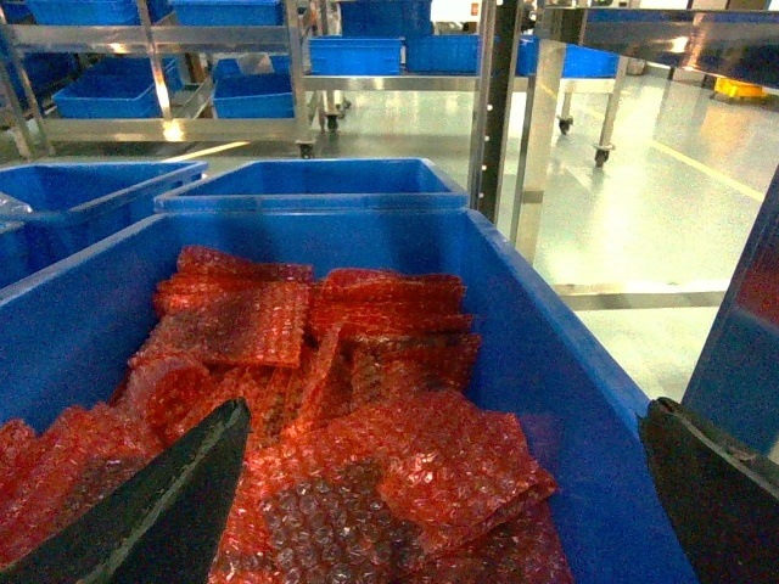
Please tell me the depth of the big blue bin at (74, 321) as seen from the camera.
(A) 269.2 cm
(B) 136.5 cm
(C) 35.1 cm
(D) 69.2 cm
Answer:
C
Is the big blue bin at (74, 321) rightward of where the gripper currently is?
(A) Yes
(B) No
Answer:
B
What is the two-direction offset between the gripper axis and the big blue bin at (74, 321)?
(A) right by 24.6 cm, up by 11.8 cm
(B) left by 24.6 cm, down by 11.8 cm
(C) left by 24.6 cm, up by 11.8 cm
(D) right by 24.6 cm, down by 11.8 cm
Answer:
B
